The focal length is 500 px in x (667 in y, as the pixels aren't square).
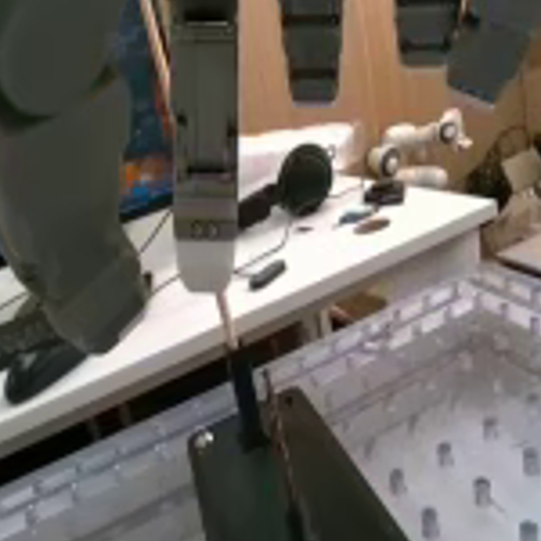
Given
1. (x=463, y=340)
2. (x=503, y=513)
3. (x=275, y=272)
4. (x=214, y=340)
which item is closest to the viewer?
(x=503, y=513)

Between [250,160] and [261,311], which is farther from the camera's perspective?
[250,160]

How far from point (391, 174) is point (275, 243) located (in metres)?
1.796

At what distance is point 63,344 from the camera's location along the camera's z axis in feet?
2.070

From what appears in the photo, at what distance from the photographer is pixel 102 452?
309 mm

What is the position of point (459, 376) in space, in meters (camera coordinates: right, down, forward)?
(0.103, 0.044, 0.270)

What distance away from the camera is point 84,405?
0.588 meters

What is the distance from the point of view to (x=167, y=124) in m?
0.915

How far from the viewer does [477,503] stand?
0.196 m

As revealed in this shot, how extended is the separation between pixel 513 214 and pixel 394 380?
2084mm

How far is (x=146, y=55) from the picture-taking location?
90.5 centimetres

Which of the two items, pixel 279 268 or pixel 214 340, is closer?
pixel 214 340

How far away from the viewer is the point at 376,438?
24.8cm

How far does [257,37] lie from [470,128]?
1393 millimetres

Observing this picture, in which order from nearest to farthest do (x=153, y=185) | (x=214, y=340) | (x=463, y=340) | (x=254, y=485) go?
(x=254, y=485) < (x=463, y=340) < (x=214, y=340) < (x=153, y=185)

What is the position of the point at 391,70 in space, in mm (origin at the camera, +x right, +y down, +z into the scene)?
(670, -839, 2718)

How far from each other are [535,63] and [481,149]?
1.591ft

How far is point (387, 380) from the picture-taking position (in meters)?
0.288

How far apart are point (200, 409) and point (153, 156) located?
66.2cm

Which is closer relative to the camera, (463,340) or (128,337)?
(463,340)

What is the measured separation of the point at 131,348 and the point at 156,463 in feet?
1.226

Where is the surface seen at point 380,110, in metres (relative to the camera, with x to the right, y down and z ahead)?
(0.608, -0.670, 2.718)

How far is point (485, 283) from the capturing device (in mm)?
356
